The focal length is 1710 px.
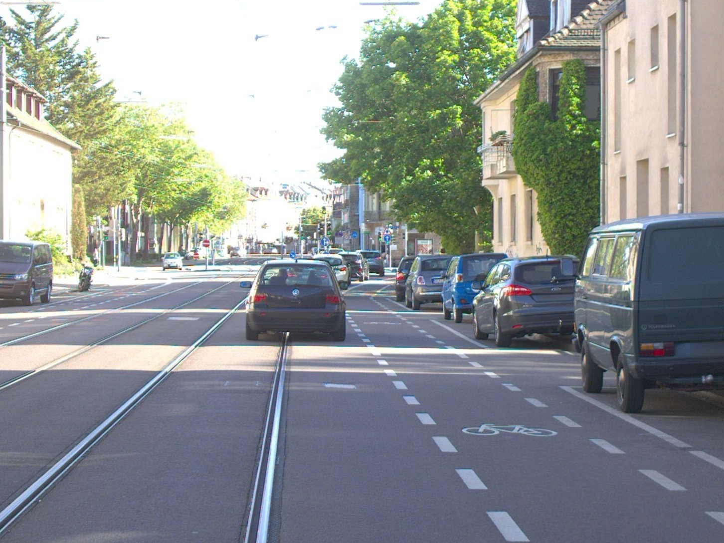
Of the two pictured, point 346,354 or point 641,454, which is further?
point 346,354

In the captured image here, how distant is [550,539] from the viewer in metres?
9.50

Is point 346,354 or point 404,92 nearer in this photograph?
point 346,354

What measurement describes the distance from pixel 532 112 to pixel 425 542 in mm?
46178

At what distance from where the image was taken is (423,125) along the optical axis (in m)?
62.5

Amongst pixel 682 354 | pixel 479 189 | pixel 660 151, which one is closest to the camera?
pixel 682 354

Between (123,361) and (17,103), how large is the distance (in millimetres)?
53424

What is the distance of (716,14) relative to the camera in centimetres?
2962

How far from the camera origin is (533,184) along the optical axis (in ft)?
178

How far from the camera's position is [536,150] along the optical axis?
4601 centimetres

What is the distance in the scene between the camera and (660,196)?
113ft

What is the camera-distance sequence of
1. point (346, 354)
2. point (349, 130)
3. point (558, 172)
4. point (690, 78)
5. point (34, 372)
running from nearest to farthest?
point (34, 372) < point (346, 354) < point (690, 78) < point (558, 172) < point (349, 130)

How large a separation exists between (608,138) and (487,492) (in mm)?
34727

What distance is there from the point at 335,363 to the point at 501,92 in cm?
4007

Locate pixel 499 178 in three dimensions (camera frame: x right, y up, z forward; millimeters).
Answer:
(4523, 3041, 56347)

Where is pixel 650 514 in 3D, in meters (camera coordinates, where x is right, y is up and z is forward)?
(1.75, -1.46, 10.39)

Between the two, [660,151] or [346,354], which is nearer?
[346,354]

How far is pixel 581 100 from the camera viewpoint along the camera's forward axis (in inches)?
1782

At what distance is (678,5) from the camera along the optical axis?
32.0m

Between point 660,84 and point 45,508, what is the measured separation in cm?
2492

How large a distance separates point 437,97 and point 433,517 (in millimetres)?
53507

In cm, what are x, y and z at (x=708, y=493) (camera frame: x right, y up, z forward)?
(230, -146, 1140)

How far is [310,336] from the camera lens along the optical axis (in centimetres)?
2865
